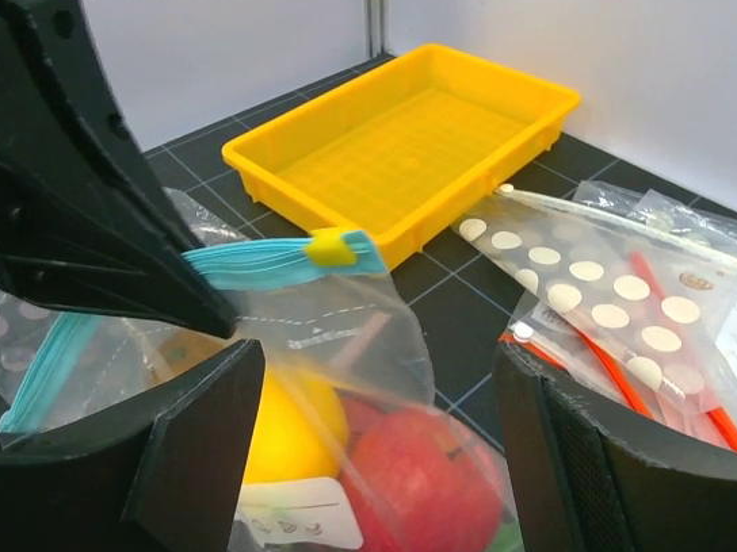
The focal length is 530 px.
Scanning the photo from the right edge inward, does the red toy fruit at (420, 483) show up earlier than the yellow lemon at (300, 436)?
yes
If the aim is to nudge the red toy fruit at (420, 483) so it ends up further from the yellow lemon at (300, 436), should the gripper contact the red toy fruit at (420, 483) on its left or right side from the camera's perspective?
left
